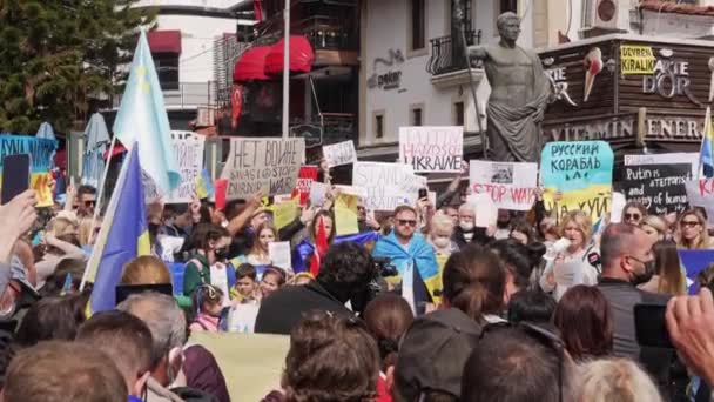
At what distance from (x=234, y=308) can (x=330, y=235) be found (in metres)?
2.87

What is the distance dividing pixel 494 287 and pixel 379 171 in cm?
868

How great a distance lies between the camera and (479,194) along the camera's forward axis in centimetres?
1181

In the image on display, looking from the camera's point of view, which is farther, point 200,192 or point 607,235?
point 200,192

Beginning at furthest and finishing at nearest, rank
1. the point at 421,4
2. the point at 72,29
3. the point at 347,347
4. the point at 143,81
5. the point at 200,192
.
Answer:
the point at 421,4 → the point at 72,29 → the point at 200,192 → the point at 143,81 → the point at 347,347

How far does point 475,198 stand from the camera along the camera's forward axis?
11539 millimetres

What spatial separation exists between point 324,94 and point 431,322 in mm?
37518

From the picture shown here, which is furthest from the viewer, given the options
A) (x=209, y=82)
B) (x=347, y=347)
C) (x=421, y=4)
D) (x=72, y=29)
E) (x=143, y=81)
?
(x=209, y=82)

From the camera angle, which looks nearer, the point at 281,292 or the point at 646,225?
the point at 281,292

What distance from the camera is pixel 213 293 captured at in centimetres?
802

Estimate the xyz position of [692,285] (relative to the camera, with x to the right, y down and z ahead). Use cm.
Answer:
(187, 47, 761)

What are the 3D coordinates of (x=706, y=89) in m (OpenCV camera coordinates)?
(7.01, -2.23, 27.39)

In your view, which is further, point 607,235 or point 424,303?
point 424,303

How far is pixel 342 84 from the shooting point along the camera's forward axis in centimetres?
4084

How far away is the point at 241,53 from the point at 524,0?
17.0m

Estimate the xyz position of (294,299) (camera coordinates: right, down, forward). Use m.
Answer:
(-0.29, 0.46, 6.35)

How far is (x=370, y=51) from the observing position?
38.2m

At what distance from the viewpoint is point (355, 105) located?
3947cm

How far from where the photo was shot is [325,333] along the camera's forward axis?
13.3 ft

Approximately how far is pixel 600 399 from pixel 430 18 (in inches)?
1252

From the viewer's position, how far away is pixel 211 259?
380 inches

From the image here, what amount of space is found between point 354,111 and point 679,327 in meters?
36.5

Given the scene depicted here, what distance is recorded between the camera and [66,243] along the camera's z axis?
9.43 meters
